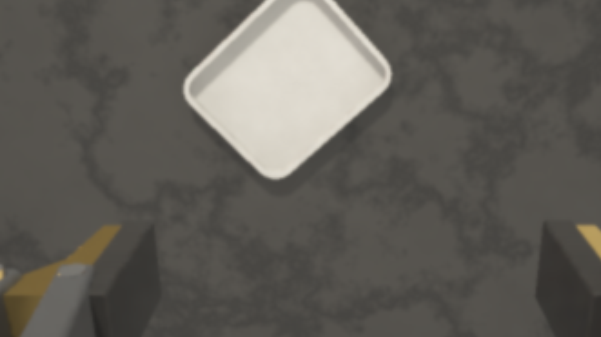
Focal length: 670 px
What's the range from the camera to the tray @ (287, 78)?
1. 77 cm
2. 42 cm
2
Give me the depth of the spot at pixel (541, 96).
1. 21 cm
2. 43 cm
2
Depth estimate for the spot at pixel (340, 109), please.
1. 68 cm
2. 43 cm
2
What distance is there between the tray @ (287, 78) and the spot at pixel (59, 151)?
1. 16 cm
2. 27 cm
1
